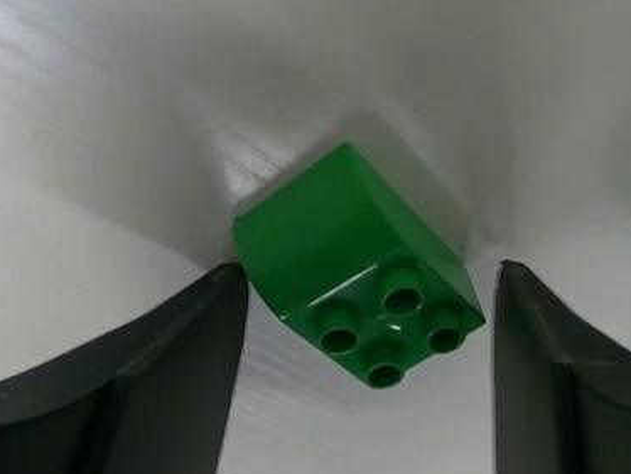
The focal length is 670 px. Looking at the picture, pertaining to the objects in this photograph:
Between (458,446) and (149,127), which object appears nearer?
(149,127)

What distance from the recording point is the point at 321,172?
0.132 m

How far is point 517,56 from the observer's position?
122mm

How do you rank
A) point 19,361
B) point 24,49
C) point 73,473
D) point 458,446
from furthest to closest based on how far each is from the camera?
point 458,446
point 19,361
point 24,49
point 73,473

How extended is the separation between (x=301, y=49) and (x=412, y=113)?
0.084 feet

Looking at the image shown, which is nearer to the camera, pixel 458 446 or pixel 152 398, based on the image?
pixel 152 398

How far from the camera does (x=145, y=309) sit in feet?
0.515

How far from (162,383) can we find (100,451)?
19 mm

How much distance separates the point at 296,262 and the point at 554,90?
62 millimetres

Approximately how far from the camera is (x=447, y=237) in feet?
0.493

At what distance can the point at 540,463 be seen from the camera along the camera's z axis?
90 mm

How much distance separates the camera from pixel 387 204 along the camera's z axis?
0.429 ft

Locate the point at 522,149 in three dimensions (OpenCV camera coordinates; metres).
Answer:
(0.044, -0.019, 0.136)

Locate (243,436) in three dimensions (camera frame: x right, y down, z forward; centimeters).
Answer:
(-2.0, 5.6, 19.1)

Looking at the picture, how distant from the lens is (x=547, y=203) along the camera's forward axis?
0.479 ft

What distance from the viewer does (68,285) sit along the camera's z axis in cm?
15.0

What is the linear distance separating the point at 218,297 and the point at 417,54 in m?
0.058

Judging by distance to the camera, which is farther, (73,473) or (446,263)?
(446,263)

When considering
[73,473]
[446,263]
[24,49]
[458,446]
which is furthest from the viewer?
[458,446]

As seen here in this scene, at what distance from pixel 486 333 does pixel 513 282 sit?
1.99 inches

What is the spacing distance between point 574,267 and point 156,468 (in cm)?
11.0

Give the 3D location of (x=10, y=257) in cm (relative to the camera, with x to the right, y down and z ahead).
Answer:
(-6.3, 0.4, 14.4)

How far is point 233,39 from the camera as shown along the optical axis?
117 mm
